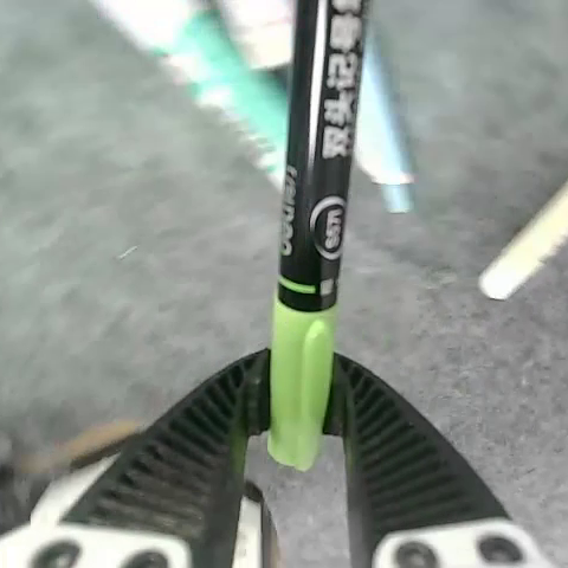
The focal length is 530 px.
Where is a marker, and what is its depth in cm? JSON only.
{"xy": [328, 47], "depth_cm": 8.9}
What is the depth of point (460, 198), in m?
0.196
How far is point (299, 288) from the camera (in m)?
0.108
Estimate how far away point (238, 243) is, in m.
0.202
